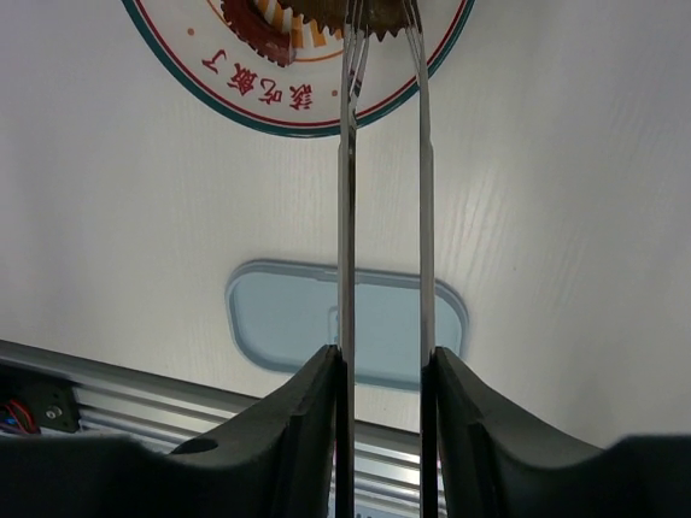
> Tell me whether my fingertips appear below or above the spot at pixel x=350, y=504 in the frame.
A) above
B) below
A
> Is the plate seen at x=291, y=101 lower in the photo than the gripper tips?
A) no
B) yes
A
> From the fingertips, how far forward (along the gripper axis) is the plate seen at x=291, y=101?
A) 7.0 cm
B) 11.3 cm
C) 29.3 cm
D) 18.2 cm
D
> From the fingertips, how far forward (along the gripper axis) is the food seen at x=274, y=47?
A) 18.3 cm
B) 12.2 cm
A
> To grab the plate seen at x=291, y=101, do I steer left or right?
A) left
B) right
A
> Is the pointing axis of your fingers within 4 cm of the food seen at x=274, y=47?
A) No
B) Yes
A
